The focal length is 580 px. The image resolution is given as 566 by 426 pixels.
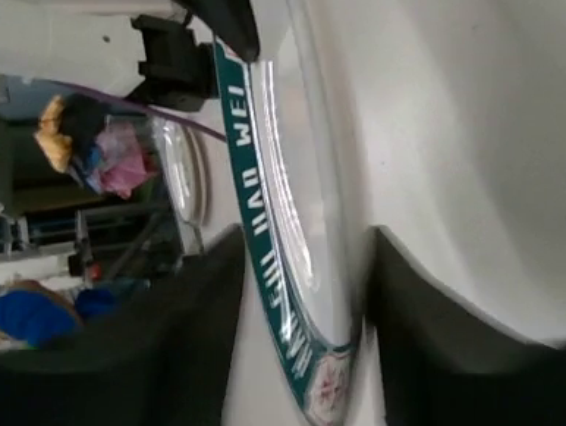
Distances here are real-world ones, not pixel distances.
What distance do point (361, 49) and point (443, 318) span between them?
39.1 centimetres

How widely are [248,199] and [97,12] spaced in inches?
30.99

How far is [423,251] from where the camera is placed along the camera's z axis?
1.345 feet

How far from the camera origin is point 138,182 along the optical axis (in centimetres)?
267.8

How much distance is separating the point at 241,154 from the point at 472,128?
6.35 inches

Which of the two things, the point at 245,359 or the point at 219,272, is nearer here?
the point at 219,272

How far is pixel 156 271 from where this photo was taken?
3757mm

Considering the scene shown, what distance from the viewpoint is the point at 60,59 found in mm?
508

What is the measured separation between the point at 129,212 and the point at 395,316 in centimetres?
349.6

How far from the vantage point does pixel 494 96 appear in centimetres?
32.0

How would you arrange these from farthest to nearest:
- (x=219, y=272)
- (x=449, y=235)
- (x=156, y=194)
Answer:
(x=156, y=194)
(x=449, y=235)
(x=219, y=272)

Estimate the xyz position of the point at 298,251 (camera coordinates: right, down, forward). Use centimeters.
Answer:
(0.6, 1.4, 22.0)

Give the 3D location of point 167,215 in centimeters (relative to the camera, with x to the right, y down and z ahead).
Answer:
(-68.8, 0.8, 355.0)

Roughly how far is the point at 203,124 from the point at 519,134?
615mm

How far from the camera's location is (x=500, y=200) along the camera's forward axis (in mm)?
330

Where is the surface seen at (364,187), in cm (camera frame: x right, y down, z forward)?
(6.8, -2.1, 47.2)

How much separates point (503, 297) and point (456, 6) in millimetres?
180

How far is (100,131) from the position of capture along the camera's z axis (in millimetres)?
2528

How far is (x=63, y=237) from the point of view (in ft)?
11.23

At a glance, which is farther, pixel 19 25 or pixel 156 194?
pixel 156 194

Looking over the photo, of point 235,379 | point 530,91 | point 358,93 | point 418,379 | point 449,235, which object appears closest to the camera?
point 418,379

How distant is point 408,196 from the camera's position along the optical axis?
416 mm
